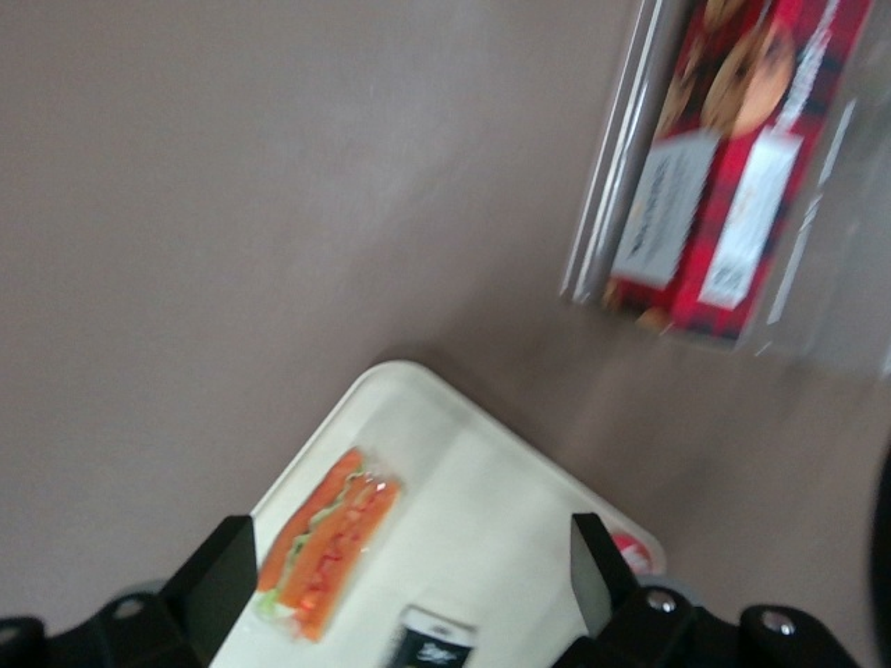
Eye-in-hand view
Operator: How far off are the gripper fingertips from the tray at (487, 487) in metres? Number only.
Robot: 0.229
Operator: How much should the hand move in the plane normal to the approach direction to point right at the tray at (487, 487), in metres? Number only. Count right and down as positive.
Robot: [0.034, 0.081]
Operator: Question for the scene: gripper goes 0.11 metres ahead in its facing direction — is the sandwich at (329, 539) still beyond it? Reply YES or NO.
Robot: YES
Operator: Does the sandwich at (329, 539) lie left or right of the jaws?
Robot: left
